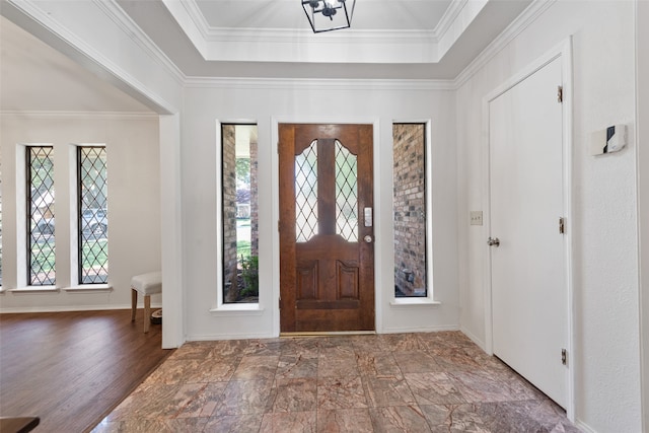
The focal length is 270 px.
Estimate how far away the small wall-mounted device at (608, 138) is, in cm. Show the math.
Opposite edges: (590, 140), (626, 140)
Real span ≈ 17.2 cm
Span in the image = 626 − 590 = 36 px
Distance from the camera = focal length × real span ÷ span in the image = 270 × 17.2 ÷ 36 = 129.0 cm
